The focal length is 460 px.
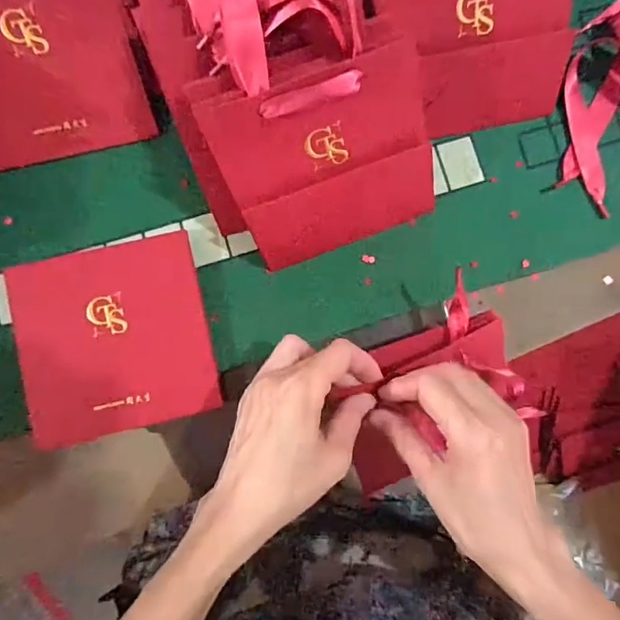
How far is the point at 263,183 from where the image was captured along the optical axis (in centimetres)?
31.3

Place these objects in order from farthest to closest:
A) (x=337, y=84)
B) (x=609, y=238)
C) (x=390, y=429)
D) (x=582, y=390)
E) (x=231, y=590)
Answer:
(x=582, y=390) > (x=231, y=590) > (x=609, y=238) > (x=390, y=429) > (x=337, y=84)

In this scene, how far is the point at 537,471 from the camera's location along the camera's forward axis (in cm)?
83.8

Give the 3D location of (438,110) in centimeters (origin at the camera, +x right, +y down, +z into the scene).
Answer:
(10.1, -15.6, 34.1)

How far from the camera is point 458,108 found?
1.130 feet

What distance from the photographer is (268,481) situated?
0.263 m

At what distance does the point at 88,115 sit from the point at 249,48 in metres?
0.173

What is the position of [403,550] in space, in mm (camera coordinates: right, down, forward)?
(86, 214, 419)

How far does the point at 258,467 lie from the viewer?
267mm

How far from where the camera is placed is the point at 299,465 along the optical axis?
0.879ft

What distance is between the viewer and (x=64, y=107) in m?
0.361

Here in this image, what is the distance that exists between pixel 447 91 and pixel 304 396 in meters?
0.250

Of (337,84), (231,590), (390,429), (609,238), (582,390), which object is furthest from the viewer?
(582,390)

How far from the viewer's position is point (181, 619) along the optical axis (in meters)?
0.268

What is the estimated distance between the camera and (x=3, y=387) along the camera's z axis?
38.6 cm

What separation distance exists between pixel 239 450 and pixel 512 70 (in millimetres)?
333

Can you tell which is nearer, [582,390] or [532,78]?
[532,78]

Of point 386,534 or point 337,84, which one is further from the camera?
point 386,534

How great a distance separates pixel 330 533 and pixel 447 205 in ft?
1.050

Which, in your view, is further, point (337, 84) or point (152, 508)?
point (152, 508)

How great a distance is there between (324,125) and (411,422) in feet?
0.670

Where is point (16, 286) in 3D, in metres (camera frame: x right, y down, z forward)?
(-0.216, -0.019, 0.360)

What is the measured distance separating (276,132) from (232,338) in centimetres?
16.5
